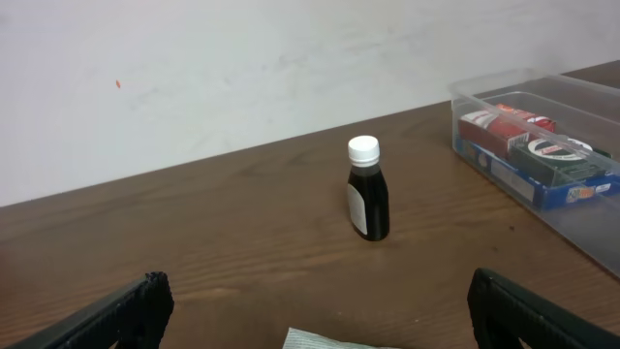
**Does the hand's line of travel pass the bottle at a distance of 5 cm or less? Return JSON.**
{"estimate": false}

**What is the distance between the camera and the container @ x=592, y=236? (in cm) A rough figure will do. Return JSON.**
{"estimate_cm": 27}

**i need the depth for the bottle
(in cm) A rough figure will do. Return JSON.**
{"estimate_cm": 31}

**Where does the container sit laterally compared with the fingertips? (in cm) A rough figure will do. Return JSON. Use signs: + is left.**
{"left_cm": -25}

